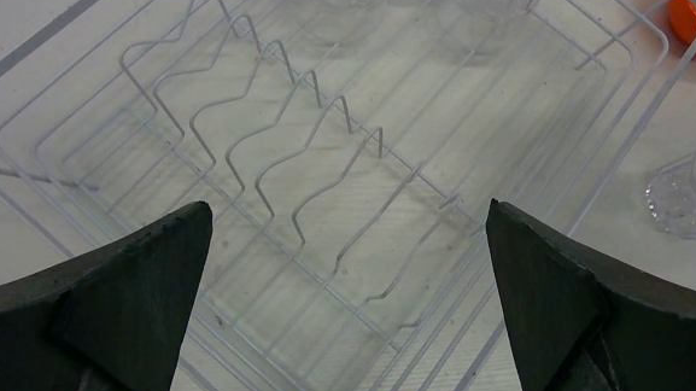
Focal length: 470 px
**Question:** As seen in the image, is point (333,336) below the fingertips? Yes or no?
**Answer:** Yes

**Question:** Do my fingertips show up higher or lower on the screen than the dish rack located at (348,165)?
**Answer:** Lower

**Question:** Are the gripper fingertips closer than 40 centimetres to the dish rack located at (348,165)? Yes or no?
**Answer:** Yes

